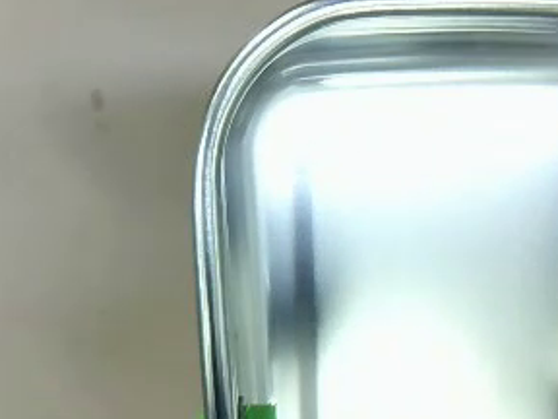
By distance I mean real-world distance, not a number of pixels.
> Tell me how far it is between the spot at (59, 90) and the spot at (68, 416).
Roughly 16.5 centimeters.
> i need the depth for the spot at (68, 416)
I'd say 33.5 centimeters.
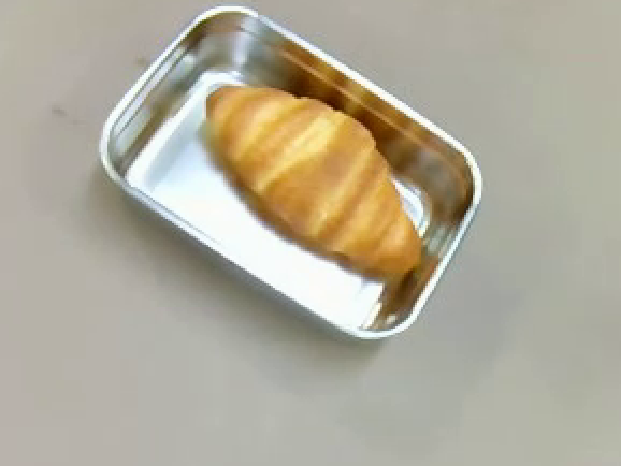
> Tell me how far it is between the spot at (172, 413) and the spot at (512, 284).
Roughly 22.1 centimeters.
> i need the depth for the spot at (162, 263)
I'd say 42.8 centimeters.
